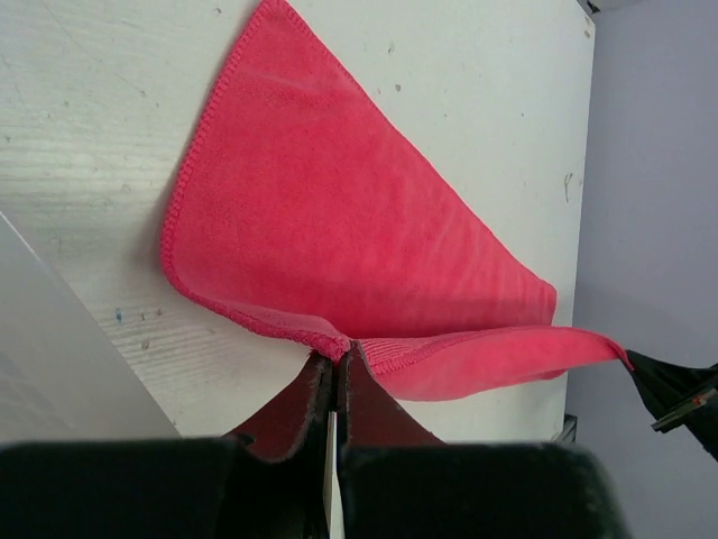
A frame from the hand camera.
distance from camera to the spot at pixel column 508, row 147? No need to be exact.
~49cm
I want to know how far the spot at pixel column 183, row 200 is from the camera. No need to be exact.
~21cm
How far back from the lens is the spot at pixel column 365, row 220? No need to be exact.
~30cm
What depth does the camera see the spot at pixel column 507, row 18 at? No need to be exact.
~46cm
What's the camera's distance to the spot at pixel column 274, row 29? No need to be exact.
~24cm
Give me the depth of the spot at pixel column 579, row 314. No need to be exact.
~81cm
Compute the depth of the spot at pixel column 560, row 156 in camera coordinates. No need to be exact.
~63cm
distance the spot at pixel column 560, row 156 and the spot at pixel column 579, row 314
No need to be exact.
~33cm
